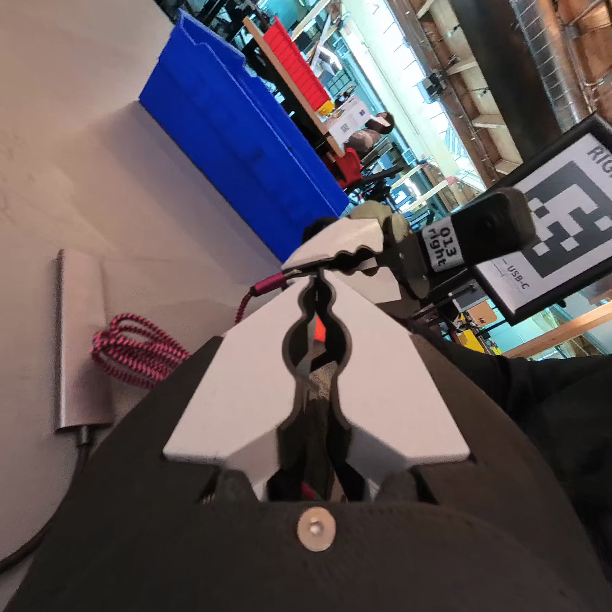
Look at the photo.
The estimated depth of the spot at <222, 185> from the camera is 40.5 cm.
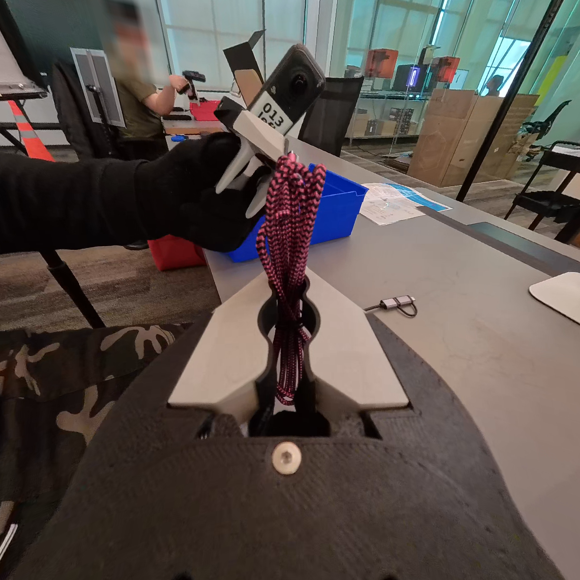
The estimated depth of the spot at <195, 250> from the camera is 150.9 cm.
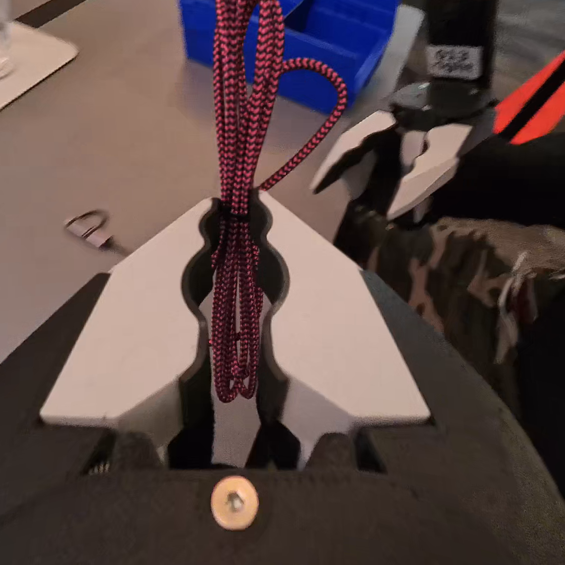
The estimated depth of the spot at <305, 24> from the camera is 63.6 cm.
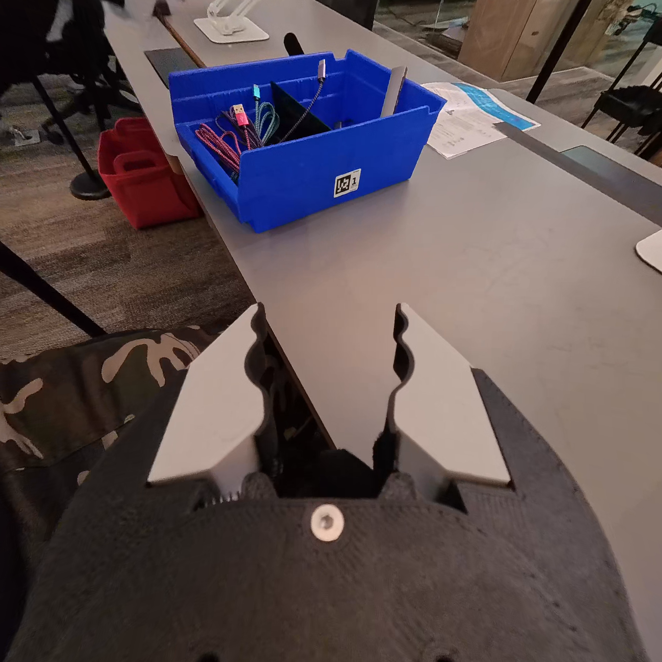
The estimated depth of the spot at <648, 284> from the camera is 34.5 cm.
